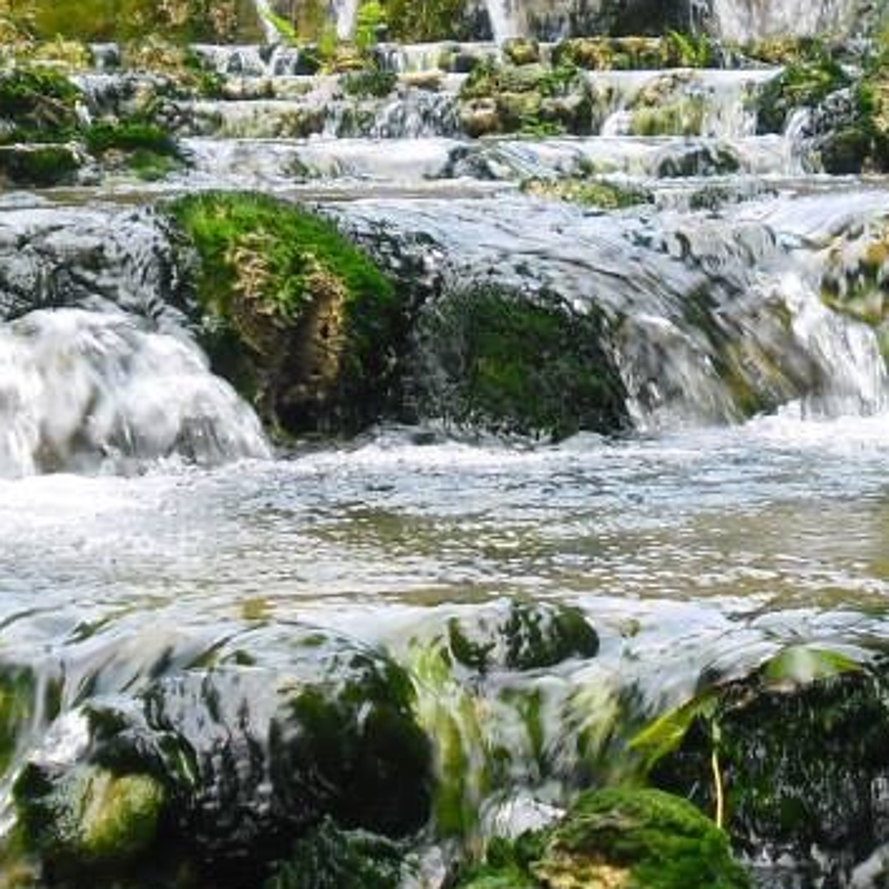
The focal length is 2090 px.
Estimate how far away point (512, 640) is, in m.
3.750
